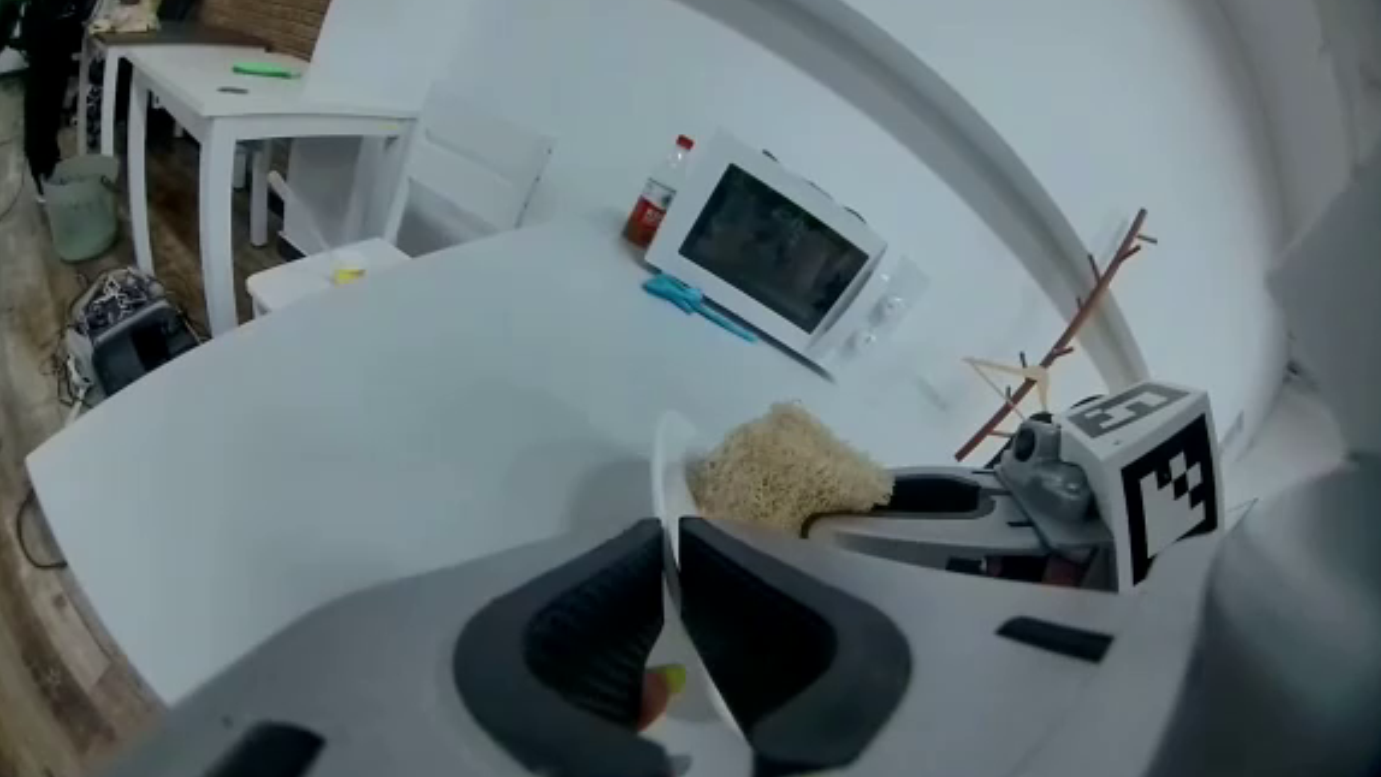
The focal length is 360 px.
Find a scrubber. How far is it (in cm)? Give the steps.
Position in the image: (780, 463)
Endpoints: (768, 412), (804, 524)
Span in the image = sqrt((804 - 768)^2 + (524 - 412)^2) = 118 px
Real span ≈ 5.8 cm
Depth = focal length * real span / span in the image = 360 * 5.8 / 118 = 17.7 cm
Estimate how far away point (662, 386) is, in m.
0.339
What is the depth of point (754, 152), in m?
0.493
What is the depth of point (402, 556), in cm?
12.1
